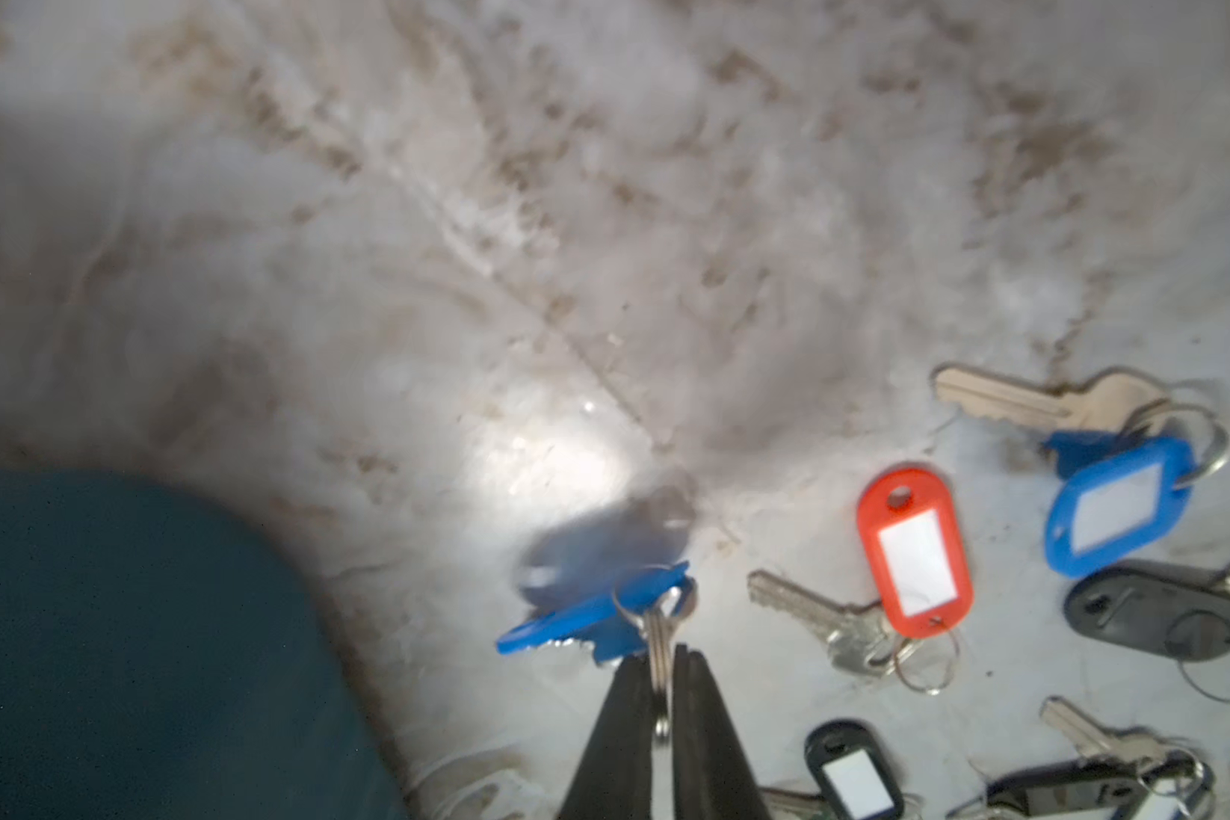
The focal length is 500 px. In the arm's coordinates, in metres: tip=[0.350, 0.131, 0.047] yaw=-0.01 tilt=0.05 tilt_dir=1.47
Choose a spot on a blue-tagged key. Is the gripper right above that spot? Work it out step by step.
Blue-tagged key: pixel (587, 621)
Going straight down, the gripper lands at: (668, 623)
Offset right in the image ≈ -0.019 m
Offset up in the image ≈ -0.009 m
Image right, in the arm's axes = (cos(yaw), sin(yaw)) = (cos(-0.01), sin(-0.01)) = (1.000, -0.010)
Image up, in the arm's axes = (-sin(yaw), cos(yaw)) = (0.010, 1.000)
Move = offset right * image right + offset up * image up = -0.019 * (1.000, -0.010) + (-0.009) * (0.010, 1.000) = (-0.019, -0.009) m
Goal = tip + move = (0.350, 0.131) + (-0.019, -0.009) = (0.331, 0.122) m
Length of the move = sqrt((-0.019)^2 + (-0.009)^2) = 0.021 m
Lined up (within 0.02 m)? 0.021 >= 0.02, so no
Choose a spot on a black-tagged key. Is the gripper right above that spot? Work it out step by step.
Black-tagged key: pixel (1071, 785)
Going straight down, the gripper lands at: (668, 623)
Offset right in the image ≈ 0.131 m
Offset up in the image ≈ -0.089 m
Image right, in the arm's axes = (cos(yaw), sin(yaw)) = (cos(-0.01), sin(-0.01)) = (1.000, -0.010)
Image up, in the arm's axes = (-sin(yaw), cos(yaw)) = (0.010, 1.000)
Move = offset right * image right + offset up * image up = 0.131 * (1.000, -0.010) + (-0.089) * (0.010, 1.000) = (0.130, -0.090) m
Goal = tip + move = (0.350, 0.131) + (0.130, -0.090) = (0.480, 0.041) m
Length of the move = sqrt(0.130^2 + (-0.090)^2) = 0.158 m
Lined up (within 0.02 m)? 0.158 >= 0.02, so no
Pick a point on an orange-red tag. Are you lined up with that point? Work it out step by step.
Orange-red tag: pixel (906, 505)
Going straight down, the gripper lands at: (668, 623)
Offset right in the image ≈ 0.055 m
Offset up in the image ≈ 0.016 m
Image right, in the arm's axes = (cos(yaw), sin(yaw)) = (cos(-0.01), sin(-0.01)) = (1.000, -0.010)
Image up, in the arm's axes = (-sin(yaw), cos(yaw)) = (0.010, 1.000)
Move = offset right * image right + offset up * image up = 0.055 * (1.000, -0.010) + 0.016 * (0.010, 1.000) = (0.055, 0.015) m
Goal = tip + move = (0.350, 0.131) + (0.055, 0.015) = (0.405, 0.146) m
Length of the move = sqrt(0.055^2 + 0.015^2) = 0.057 m
Lined up (within 0.02 m)? 0.057 >= 0.02, so no
